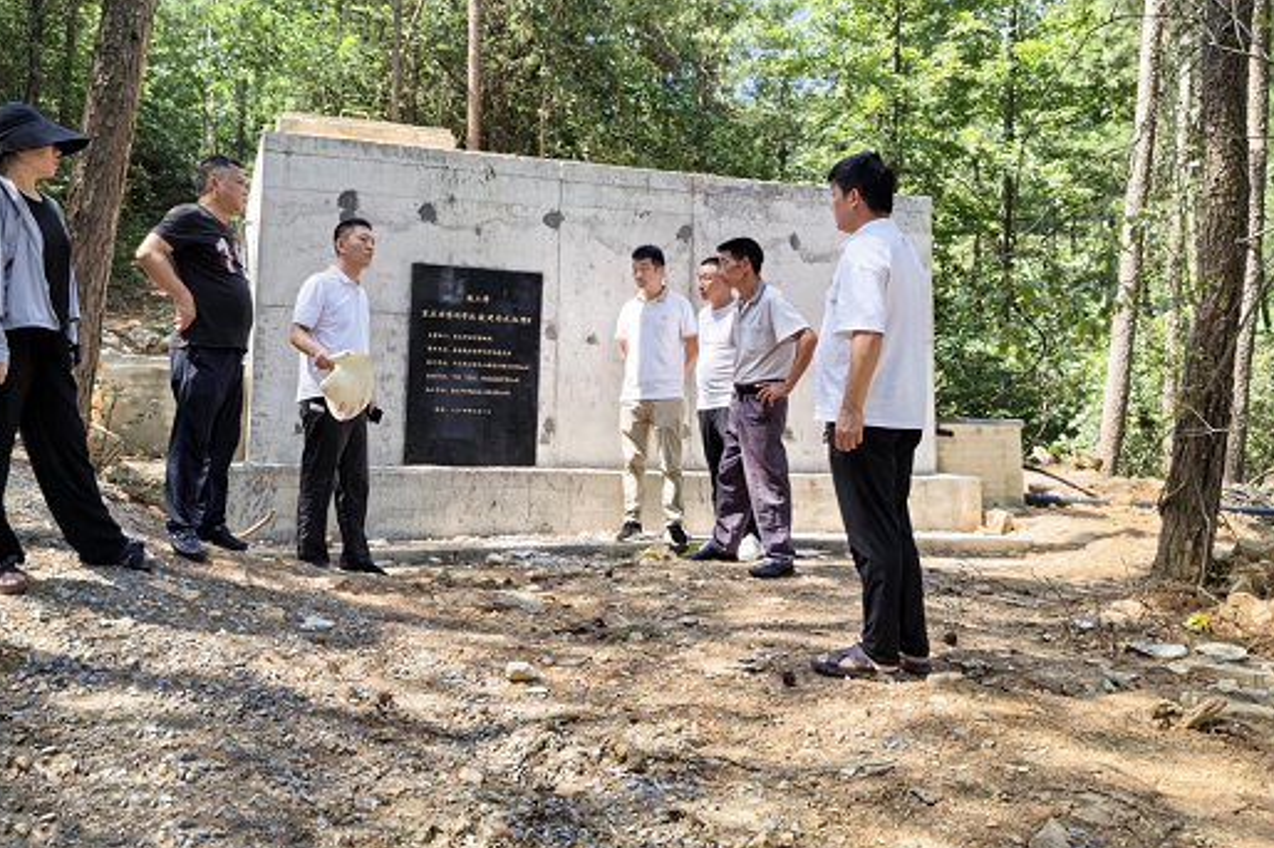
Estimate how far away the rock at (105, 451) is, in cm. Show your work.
Edges: (97, 423), (97, 473)
Real span ~ 34.1 cm
Span in the image = 473 - 423 = 50 px
Focal length ~ 1110 px
Distance = focal length * real span / span in the image = 1110 * 34.1 / 50 = 757.0 cm
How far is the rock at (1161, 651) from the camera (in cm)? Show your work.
Edges: (1127, 649), (1188, 652)
Real span ~ 26.2 cm
Span in the image = sqrt((1188 - 1127)**2 + (652 - 649)**2) = 61 px
Distance = focal length * real span / span in the image = 1110 * 26.2 / 61 = 476.8 cm
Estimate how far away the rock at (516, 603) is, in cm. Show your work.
Edges: (494, 595), (545, 609)
Real span ~ 25.2 cm
Span in the image = sqrt((545 - 494)**2 + (609 - 595)**2) = 53 px
Distance = focal length * real span / span in the image = 1110 * 25.2 / 53 = 527.8 cm
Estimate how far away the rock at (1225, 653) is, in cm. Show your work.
Edges: (1194, 651), (1248, 651)
Real span ~ 23.3 cm
Span in the image = 1248 - 1194 = 54 px
Distance = focal length * real span / span in the image = 1110 * 23.3 / 54 = 478.9 cm
